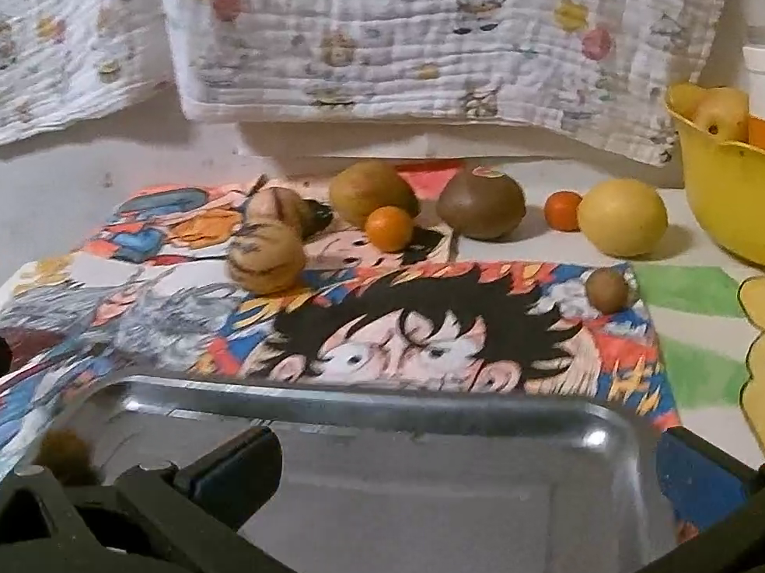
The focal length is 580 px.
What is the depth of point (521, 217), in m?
0.432
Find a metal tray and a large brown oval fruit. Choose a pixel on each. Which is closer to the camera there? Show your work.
Metal tray: pixel (399, 487), depth ~ 23.6 cm
Large brown oval fruit: pixel (481, 203), depth ~ 42.3 cm
Comparison: 23.6 < 42.3
Closer: metal tray
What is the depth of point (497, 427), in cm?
25.9
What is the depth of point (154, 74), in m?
0.477
